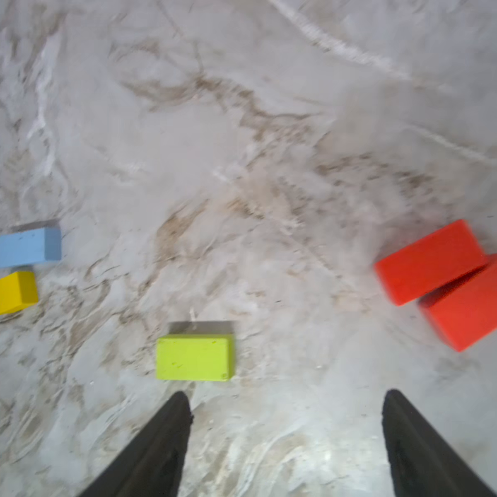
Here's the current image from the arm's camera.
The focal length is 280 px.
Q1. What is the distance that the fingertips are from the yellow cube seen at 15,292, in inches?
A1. 11.6 in

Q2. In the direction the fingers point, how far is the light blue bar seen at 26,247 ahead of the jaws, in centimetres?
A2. 17.0 cm

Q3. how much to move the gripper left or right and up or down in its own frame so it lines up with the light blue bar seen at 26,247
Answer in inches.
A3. 9.4 in to the left; 1.1 in down

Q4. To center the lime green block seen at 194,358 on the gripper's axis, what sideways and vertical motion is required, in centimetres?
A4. 6.9 cm to the left; 8.0 cm down

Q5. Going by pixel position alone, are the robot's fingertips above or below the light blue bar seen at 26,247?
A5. below

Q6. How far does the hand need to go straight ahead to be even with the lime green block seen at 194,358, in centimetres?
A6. 9.4 cm

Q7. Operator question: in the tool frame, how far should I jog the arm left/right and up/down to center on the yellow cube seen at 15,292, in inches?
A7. 9.7 in to the left; 2.5 in down

